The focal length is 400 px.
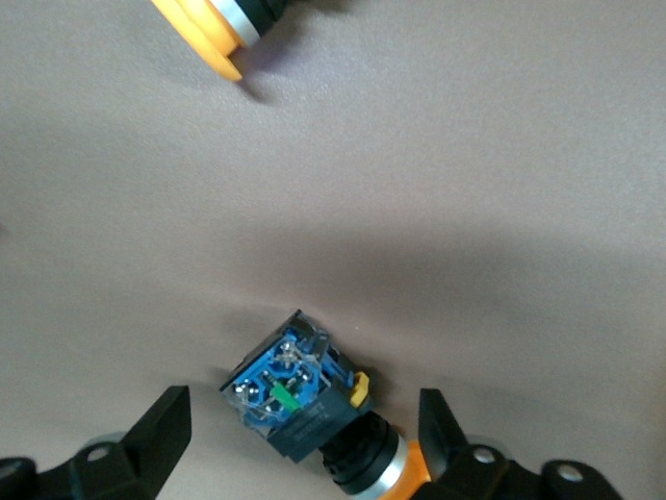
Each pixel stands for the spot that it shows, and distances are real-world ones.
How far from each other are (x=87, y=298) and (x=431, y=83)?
0.159 meters

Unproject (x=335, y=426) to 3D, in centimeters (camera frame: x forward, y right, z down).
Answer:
(13.7, 0.0, 5.9)

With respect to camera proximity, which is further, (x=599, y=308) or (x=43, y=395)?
(x=43, y=395)

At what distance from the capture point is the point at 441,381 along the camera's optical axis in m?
0.163

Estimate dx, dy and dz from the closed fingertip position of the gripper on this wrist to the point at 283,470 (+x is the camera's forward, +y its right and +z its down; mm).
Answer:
(13, -12, 37)

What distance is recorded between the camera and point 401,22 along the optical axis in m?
0.137

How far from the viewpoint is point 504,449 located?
16.7 centimetres

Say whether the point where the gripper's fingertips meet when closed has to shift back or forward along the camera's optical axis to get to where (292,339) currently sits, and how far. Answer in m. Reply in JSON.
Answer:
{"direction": "back", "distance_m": 0.025}

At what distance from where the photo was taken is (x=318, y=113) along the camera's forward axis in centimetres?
14.5

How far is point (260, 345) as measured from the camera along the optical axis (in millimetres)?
157

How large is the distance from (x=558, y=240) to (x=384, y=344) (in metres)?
0.076

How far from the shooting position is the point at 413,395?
0.165 meters

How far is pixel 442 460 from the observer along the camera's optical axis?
11.8cm

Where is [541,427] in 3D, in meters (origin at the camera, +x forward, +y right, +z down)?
(0.164, 0.085, 0.072)

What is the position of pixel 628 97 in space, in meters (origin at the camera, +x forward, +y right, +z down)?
(0.137, 0.100, -0.053)

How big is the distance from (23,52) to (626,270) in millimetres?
238

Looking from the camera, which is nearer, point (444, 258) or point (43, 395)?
point (444, 258)

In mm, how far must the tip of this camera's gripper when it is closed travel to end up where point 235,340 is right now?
38

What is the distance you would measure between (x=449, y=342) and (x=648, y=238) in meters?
0.082

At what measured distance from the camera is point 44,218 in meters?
0.160

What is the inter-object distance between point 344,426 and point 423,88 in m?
0.121

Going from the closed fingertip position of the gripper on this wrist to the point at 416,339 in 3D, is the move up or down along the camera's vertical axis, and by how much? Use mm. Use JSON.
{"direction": "up", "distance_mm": 25}

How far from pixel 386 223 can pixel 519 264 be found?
52mm

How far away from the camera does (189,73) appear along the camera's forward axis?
14.5 centimetres
